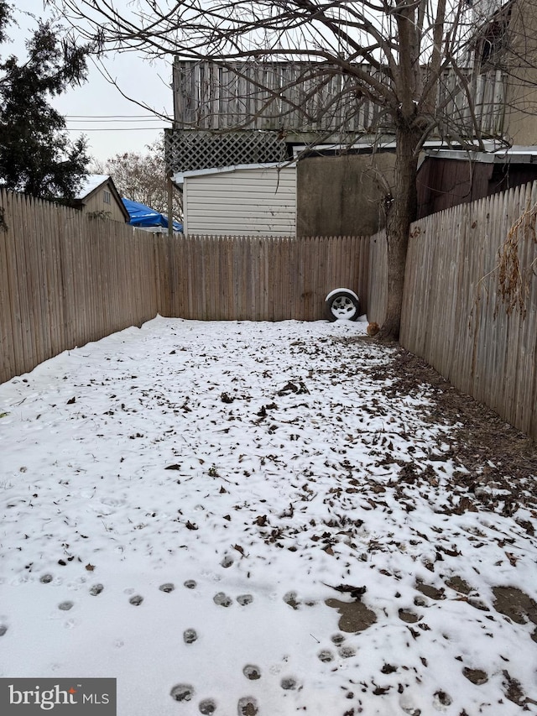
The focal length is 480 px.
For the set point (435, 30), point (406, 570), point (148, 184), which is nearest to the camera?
point (406, 570)

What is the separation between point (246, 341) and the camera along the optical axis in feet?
27.1

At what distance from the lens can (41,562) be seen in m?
2.33

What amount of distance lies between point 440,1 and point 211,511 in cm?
705

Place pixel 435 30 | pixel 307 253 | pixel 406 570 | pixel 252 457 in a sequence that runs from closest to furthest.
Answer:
1. pixel 406 570
2. pixel 252 457
3. pixel 435 30
4. pixel 307 253

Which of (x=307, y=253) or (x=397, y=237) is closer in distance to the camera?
(x=397, y=237)

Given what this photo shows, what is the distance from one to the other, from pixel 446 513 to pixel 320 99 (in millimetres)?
7712

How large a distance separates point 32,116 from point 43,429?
541 cm

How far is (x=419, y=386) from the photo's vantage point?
5355mm

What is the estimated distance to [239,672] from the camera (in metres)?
1.75

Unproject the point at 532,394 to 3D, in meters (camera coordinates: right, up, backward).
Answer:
(1.95, -0.27, -3.55)

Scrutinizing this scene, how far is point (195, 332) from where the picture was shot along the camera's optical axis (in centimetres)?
916

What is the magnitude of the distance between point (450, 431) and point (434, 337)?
2.20 metres

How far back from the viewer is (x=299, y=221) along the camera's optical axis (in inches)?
476

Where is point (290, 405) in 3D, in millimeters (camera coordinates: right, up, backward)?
(219, -463, -4742)

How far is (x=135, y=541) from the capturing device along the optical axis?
8.29 ft

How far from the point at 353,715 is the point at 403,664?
0.95 ft

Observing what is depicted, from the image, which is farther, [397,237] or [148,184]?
[148,184]

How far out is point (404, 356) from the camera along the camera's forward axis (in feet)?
22.5

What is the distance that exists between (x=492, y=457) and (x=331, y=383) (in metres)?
2.25

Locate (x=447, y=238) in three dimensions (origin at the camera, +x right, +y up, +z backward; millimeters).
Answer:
(2081, 1384, -5586)

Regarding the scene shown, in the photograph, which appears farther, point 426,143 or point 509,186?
point 426,143

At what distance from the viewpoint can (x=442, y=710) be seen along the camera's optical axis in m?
1.61
